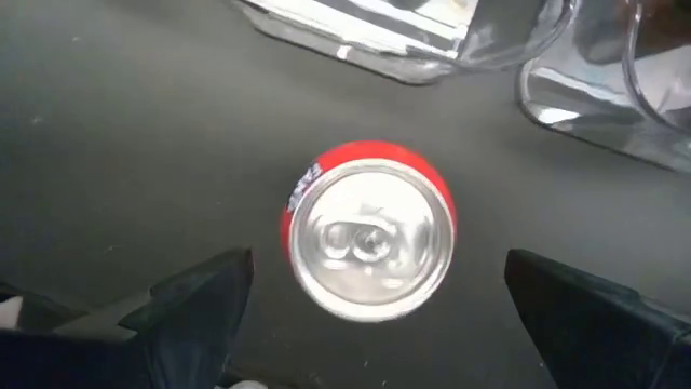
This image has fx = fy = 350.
What's the depth to the spot at pixel 166,257? Round it.
About 25 centimetres
What is the depth value of the lone upright red can located at 369,229? Round it.
About 12 centimetres
What's the depth to the spot at pixel 529,241? Round it.
About 24 centimetres
Along the viewing direction, how far away is the spot at pixel 58,68? Round it.
About 23 centimetres
So how far away from us is the spot at pixel 121,218 in this picture? Round it.
About 24 centimetres
